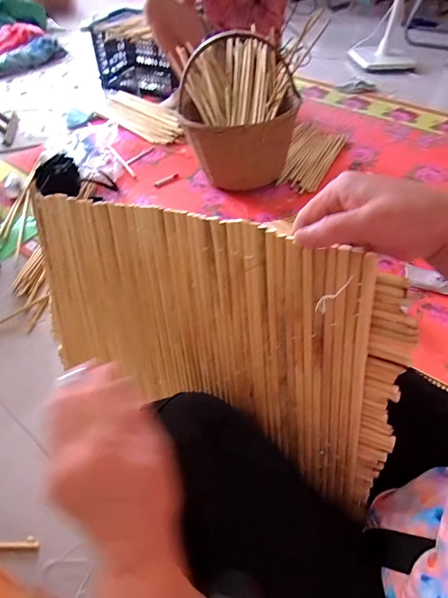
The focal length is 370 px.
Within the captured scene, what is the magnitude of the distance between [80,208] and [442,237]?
15.60 inches

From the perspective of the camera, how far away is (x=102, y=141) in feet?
4.48

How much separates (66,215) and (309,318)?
1.165ft

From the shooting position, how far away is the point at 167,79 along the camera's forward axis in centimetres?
161.1

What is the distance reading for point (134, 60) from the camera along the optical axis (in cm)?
159.7

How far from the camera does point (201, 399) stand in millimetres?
405

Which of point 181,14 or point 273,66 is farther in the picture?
point 181,14

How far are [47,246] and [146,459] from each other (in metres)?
0.41

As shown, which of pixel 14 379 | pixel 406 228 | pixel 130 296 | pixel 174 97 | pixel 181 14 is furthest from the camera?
pixel 174 97

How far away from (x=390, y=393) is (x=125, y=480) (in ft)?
0.72

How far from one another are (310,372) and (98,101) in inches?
70.90

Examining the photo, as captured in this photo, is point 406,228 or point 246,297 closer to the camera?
point 406,228

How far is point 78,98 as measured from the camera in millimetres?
1733

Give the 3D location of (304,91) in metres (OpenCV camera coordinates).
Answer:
(0.360, -0.927, 1.636)

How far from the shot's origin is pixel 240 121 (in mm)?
1272

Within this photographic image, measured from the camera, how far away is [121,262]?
0.45 meters

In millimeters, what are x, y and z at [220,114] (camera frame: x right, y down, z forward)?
(-13, -630, 1247)

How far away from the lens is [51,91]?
1.78 meters

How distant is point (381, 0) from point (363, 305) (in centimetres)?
275.2

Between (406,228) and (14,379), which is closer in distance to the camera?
(406,228)

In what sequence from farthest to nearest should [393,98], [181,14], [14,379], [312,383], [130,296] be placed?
[393,98] → [181,14] → [14,379] → [130,296] → [312,383]

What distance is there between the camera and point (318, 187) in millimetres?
1223

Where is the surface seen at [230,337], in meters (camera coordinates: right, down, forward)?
(0.007, 0.040, 0.383)
